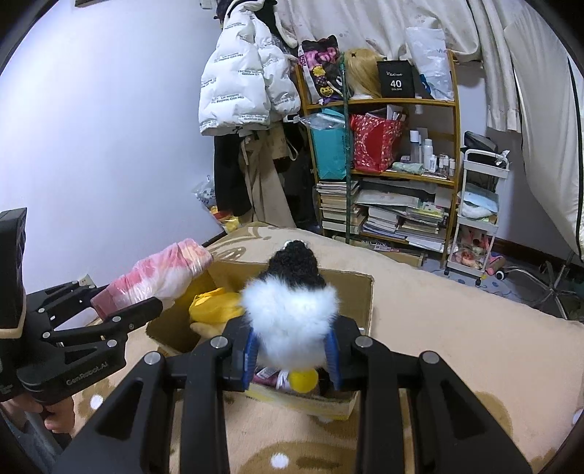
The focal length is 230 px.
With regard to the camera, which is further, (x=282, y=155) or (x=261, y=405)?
(x=282, y=155)

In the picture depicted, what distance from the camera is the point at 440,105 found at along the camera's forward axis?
0.602 meters

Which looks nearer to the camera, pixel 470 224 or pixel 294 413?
pixel 294 413

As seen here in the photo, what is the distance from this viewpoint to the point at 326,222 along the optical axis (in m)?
1.176

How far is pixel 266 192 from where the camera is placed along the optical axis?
1.179 meters

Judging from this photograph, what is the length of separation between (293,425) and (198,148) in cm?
134.0

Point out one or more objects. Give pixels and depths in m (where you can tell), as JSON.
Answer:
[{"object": "box", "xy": [369, 291]}, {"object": "fluffy black-and-white plush toy", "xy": [290, 313], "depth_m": 0.092}, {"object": "yellow plush", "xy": [214, 306], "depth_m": 0.258}, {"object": "white trolley", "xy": [478, 208], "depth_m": 0.651}, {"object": "bagged towel", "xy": [157, 277], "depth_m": 0.176}]

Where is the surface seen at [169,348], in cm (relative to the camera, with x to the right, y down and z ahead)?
(-13.3, 11.6, 20.1)

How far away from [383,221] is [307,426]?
0.968 m

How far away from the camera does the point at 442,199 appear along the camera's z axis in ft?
2.705

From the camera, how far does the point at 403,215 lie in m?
0.944

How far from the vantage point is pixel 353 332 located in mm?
86

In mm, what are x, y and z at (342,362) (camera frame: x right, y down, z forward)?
(18, 42, 70)

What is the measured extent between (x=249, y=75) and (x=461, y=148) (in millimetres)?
871

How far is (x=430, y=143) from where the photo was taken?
78.1 centimetres

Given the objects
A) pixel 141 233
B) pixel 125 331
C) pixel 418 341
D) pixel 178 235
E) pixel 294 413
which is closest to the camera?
pixel 125 331

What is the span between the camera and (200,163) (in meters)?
1.193
